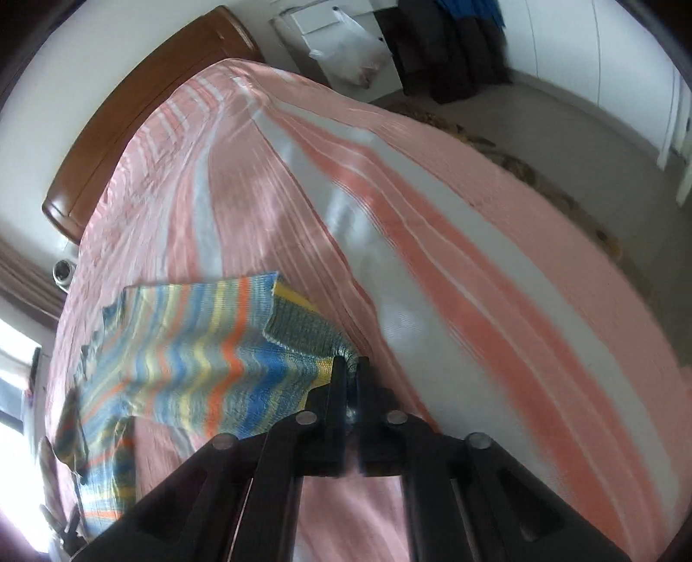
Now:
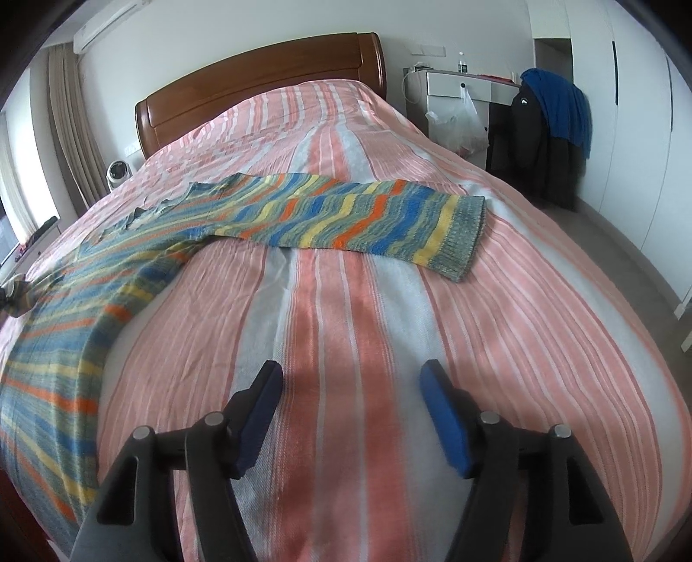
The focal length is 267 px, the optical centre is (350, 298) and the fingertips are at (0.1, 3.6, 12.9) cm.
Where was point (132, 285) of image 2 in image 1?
[116, 487]
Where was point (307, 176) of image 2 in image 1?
[166, 288]
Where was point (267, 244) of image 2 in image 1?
[167, 425]
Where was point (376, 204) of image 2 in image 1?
[225, 358]
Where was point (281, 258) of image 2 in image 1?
[182, 440]
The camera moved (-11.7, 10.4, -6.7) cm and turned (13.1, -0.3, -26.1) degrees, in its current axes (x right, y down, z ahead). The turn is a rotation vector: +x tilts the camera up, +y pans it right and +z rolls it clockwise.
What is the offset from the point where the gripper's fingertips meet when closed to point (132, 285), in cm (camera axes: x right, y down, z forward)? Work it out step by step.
Match in image 1: (116, 487)
Lens distortion: too large to triangulate
Depth ~ 17.2 cm
Right of the camera ~ -18.8 cm
Down from the camera ~ -1.0 cm
Offset = (right, down, depth) - fingertips = (-18.8, -1.0, 17.2) - (0.1, 3.6, 12.9) = (-18.9, -4.6, 4.3) cm
Would closing now pinch that exact spot? no
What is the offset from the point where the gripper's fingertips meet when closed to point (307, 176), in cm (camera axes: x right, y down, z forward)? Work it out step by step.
Match in image 1: (166, 288)
Lens distortion: too large to triangulate
Depth ~ 29.1 cm
Right of the camera ~ -5.1 cm
Down from the camera ~ -14.5 cm
Offset = (right, down, depth) - fingertips = (-5.1, -14.5, 29.1) - (0.1, 3.6, 12.9) = (-5.2, -18.1, 16.2) cm
Would closing now pinch that exact spot? no
